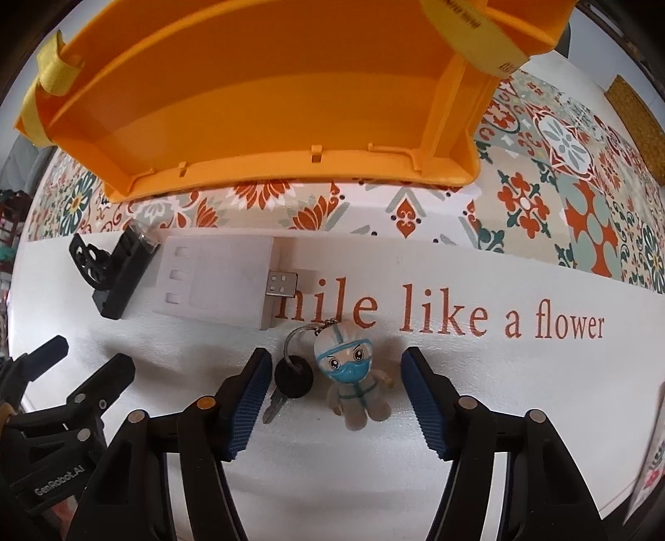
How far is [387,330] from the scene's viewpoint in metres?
0.13

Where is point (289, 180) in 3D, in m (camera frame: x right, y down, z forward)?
(-0.030, -0.067, 0.151)

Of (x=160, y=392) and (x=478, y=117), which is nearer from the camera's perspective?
(x=478, y=117)

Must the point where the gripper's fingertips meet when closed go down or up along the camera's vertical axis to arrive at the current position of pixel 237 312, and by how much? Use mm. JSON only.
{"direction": "up", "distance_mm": 24}

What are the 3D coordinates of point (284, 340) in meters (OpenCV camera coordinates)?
(-0.028, 0.028, 0.133)

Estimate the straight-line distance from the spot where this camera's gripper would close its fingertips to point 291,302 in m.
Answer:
0.04

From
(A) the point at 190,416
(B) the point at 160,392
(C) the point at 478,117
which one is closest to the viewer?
(A) the point at 190,416

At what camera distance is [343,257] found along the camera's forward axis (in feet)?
0.46

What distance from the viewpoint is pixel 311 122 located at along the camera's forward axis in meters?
0.11

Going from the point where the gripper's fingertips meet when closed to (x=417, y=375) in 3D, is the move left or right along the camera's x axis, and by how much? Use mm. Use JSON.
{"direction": "right", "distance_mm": 32}

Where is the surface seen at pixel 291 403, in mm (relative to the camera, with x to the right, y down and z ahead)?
(-24, 63, 126)

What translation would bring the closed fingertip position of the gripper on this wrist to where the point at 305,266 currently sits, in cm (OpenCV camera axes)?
(-1.8, -4.8, 1.1)

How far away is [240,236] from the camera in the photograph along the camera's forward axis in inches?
5.06

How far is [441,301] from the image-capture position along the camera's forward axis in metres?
0.13

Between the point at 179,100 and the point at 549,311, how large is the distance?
0.25 m

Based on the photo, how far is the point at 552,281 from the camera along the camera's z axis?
129mm

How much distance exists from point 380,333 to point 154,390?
0.15 m

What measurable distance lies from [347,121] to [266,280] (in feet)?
0.30

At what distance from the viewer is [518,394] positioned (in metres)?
0.12

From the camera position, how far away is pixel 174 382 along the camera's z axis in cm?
13.1

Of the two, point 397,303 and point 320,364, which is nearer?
point 320,364

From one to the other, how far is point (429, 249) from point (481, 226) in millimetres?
41

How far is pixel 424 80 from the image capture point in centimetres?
7.8

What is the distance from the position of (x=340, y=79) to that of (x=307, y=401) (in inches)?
6.14

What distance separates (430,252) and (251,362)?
10.9 centimetres

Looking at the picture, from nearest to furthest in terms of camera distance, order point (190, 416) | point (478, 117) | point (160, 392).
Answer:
point (190, 416)
point (478, 117)
point (160, 392)
